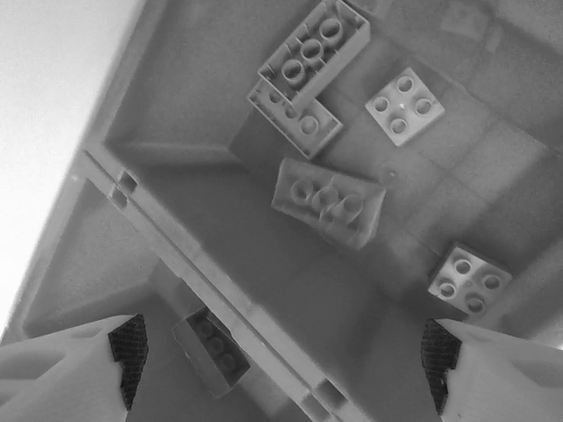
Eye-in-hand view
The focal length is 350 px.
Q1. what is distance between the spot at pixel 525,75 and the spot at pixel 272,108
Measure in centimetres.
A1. The estimated distance from the spot at pixel 272,108 to the spot at pixel 525,75 is 14.5 centimeters.

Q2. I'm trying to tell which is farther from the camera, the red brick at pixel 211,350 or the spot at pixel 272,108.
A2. Out of the red brick at pixel 211,350 and the spot at pixel 272,108, the one further from the camera is the red brick at pixel 211,350.

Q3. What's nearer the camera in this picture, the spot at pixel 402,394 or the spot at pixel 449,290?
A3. Between the spot at pixel 449,290 and the spot at pixel 402,394, the nearer to the camera turns out to be the spot at pixel 402,394.

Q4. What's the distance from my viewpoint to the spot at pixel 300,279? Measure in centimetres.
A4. From the lens, the spot at pixel 300,279 is about 18.3 centimeters away.

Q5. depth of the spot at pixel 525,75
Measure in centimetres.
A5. Looking through the camera, the spot at pixel 525,75 is about 18.3 centimeters away.

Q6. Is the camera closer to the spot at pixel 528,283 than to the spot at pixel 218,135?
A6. yes

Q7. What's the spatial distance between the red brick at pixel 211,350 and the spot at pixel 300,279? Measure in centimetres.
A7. The real-world distance between the red brick at pixel 211,350 and the spot at pixel 300,279 is approximately 13.1 centimeters.

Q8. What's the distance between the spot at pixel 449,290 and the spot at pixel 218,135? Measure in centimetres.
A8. The actual distance between the spot at pixel 449,290 and the spot at pixel 218,135 is close to 17.8 centimeters.

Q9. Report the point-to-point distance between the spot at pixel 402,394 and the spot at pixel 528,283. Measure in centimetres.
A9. The spot at pixel 528,283 lies at a distance from the spot at pixel 402,394 of about 10.5 centimeters.

